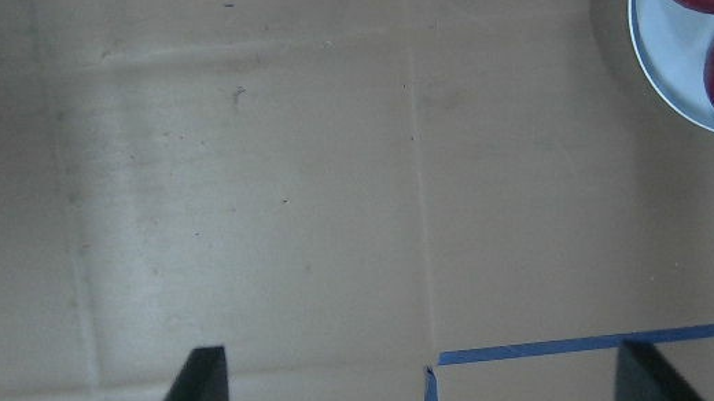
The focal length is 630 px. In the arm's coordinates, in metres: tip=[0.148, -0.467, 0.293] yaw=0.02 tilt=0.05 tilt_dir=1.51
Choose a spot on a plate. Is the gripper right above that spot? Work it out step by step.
Plate: at (674, 36)
Where the gripper would land: (388, 191)
Error right in the image ≈ 0.198 m
Error up in the image ≈ 0.107 m
Image right, in the arm's axes = (cos(yaw), sin(yaw)) = (cos(0.02), sin(0.02)) = (1.000, 0.020)
Image up, in the arm's axes = (-sin(yaw), cos(yaw)) = (-0.020, 1.000)
Move = error right * image right + error up * image up = 0.198 * (1.000, 0.020) + 0.107 * (-0.020, 1.000) = (0.196, 0.111) m
Goal = tip + move = (0.148, -0.467) + (0.196, 0.111) = (0.344, -0.356) m
Length of the move = sqrt(0.196^2 + 0.111^2) = 0.225 m
Lined up (within 0.02 m)? 0.225 >= 0.02, so no
